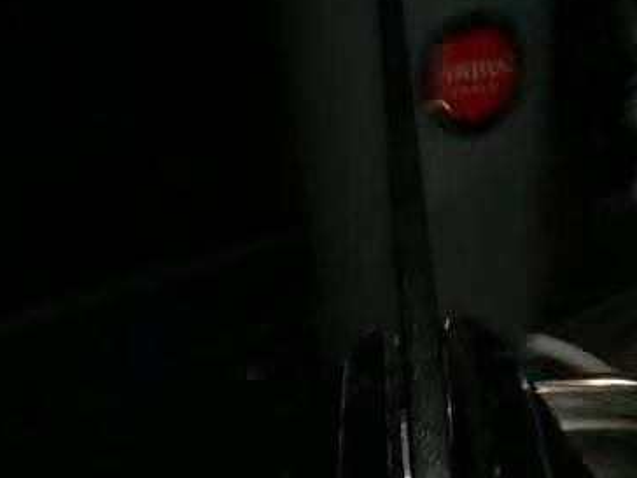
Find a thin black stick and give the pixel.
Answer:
(387, 81)

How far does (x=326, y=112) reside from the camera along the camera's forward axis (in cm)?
29.5

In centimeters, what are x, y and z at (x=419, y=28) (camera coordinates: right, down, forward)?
(3.8, -7.9, 26.7)

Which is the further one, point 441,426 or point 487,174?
point 487,174

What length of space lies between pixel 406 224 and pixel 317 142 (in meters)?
0.191

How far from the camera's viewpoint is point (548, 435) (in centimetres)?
8.0

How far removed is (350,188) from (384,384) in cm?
21.6

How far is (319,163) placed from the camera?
0.308 meters

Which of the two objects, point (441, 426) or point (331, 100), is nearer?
point (441, 426)

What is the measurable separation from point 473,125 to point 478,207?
0.118 ft

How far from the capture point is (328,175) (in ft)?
1.008

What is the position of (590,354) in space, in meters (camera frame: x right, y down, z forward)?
(0.151, 0.064, 0.387)

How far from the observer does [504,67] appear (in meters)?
0.283

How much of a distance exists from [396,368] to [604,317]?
14.23 inches

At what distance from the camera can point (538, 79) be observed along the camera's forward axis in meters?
0.300

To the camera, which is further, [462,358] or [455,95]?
[455,95]

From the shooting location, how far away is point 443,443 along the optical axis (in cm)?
8.7

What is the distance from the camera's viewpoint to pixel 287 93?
0.307 meters
